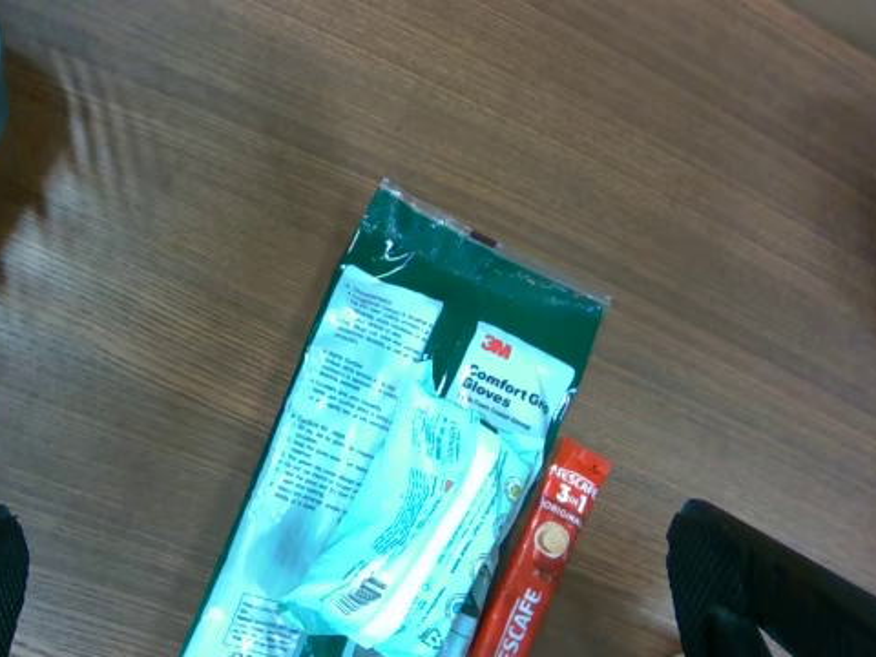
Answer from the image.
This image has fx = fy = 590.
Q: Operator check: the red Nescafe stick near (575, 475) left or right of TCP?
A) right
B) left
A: A
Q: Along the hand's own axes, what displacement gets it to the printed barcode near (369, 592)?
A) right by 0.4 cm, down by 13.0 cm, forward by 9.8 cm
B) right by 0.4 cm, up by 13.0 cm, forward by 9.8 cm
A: A
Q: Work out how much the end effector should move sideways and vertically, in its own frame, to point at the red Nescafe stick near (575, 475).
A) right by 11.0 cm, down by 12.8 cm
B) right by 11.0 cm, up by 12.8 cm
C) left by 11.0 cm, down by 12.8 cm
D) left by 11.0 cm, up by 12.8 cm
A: A
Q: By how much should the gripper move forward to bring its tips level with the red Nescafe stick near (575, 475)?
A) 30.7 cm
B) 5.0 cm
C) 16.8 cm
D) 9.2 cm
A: C
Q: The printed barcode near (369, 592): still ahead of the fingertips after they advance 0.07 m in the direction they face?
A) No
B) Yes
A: B
